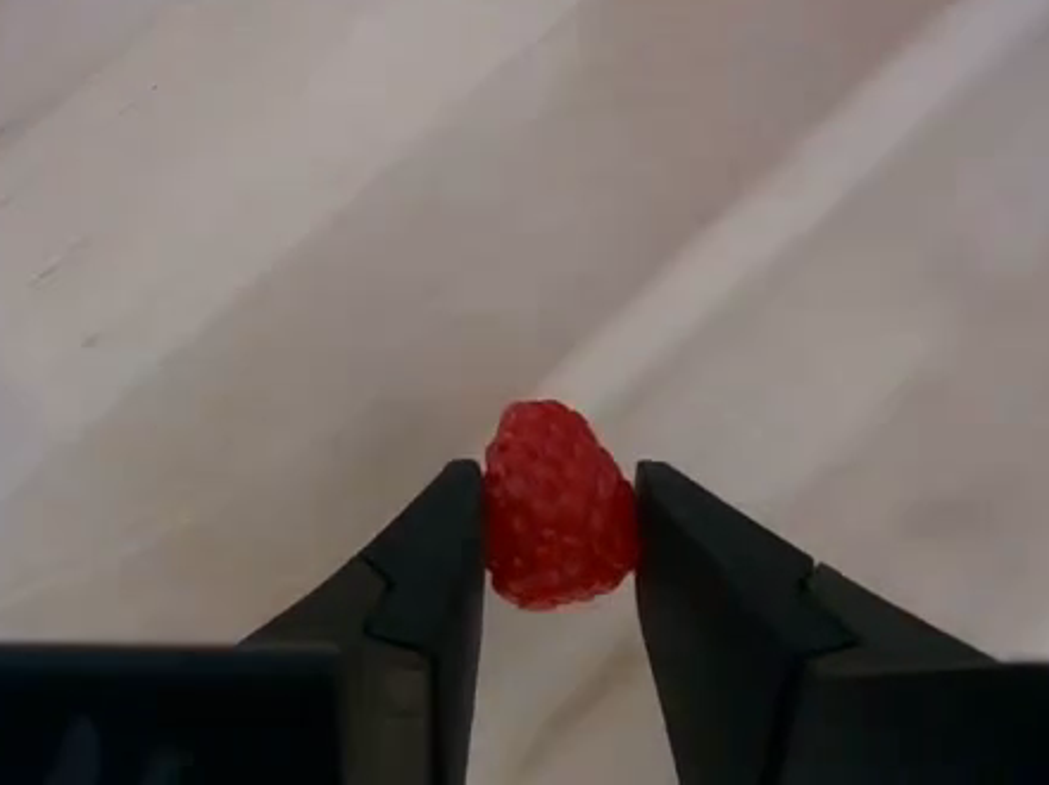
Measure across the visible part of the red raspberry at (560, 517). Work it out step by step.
True size ≈ 2.7 cm
Edge pixels: (555, 402), (564, 602)
Size in pixels = √((564 - 555)² + (602 - 402)²) = 200 px
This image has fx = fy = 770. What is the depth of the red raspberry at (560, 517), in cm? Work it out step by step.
Distance from the camera = focal length · true size / size in pixels = 770 · 2.7 / 200 = 10.4 cm
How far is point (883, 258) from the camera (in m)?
0.134
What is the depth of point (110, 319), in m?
0.122
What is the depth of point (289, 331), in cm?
12.4
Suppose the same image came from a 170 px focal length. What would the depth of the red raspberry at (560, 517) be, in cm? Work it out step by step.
Distance from the camera = focal length · true size / size in pixels = 170 · 2.7 / 200 = 2.3 cm
